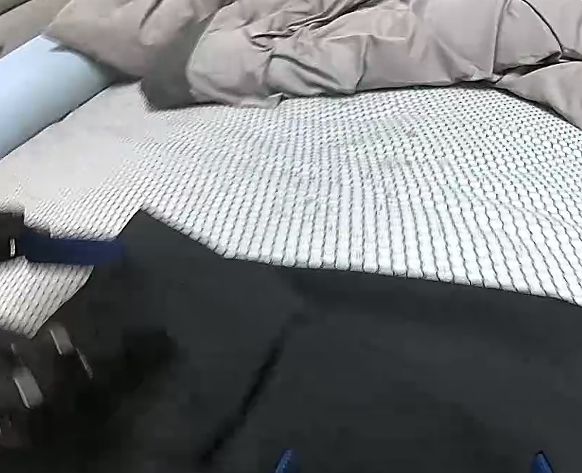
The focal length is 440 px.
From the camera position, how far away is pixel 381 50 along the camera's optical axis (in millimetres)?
489

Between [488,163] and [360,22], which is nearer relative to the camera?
[488,163]

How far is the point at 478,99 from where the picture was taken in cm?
46.3

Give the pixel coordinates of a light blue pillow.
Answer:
(17, 92)

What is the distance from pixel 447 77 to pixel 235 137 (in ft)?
0.84

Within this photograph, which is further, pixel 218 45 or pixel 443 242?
pixel 218 45

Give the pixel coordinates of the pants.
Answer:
[429, 356]

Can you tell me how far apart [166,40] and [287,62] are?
0.949ft

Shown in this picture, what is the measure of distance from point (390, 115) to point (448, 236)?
21.7cm

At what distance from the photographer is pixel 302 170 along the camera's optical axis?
0.37 meters

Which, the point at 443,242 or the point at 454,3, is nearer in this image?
the point at 443,242

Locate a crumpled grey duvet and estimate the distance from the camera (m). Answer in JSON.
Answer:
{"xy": [429, 16], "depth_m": 0.491}

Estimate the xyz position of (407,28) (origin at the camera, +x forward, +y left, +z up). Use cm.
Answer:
(49.6, -12.5, 27.1)

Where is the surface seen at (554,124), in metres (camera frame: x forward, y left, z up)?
(0.405, -0.273, 0.139)

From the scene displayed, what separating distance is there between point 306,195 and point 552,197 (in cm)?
19.2

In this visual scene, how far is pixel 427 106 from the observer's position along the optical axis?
457 mm

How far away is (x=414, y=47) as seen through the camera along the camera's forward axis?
0.48 m

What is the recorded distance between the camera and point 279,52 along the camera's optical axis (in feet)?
1.70

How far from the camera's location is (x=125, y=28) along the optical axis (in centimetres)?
69.6

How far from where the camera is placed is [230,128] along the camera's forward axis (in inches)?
18.32
